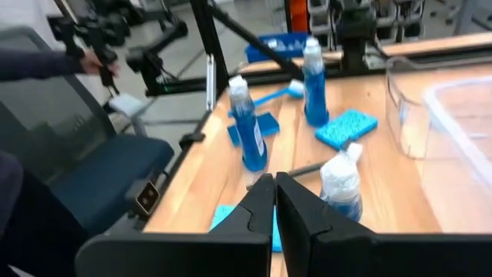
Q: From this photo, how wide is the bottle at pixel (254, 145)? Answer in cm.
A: ~3.4 centimetres.
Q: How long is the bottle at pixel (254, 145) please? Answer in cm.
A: ~17.0 centimetres.
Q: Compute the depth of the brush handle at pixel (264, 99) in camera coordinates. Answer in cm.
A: ~61.9 centimetres.
